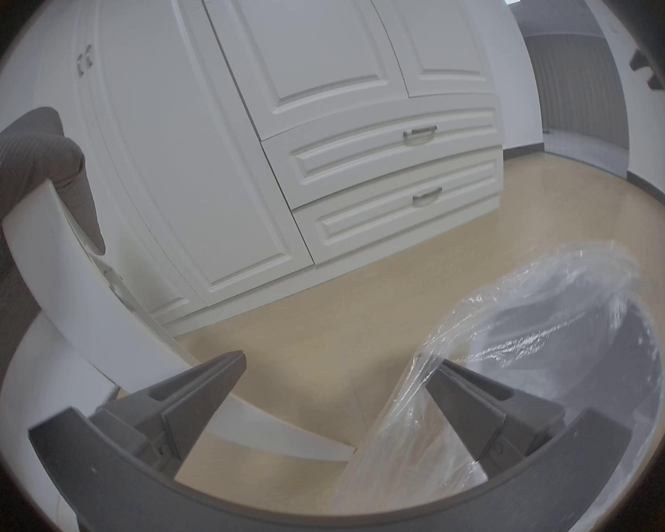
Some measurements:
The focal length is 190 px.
> Pixel (307, 142) — depth in inches?
15.3 inches.
> I'd like the distance from the camera to pixel (462, 218). Give it in inches.
23.9 inches.
> Pixel (306, 329) vs pixel (271, 311), which is nearer the lens?
Pixel (306, 329).
> how far away is pixel (229, 194) from pixel (271, 311)
Give it in inches.
14.7 inches.
> the depth at pixel (185, 192) in inches?
15.0 inches.
> Please tell me the depth of pixel (249, 166) as seen from the camera. Give it in inches.
15.4 inches.
> distance pixel (185, 192) and pixel (307, 142)
Give it in inches.
13.1 inches.
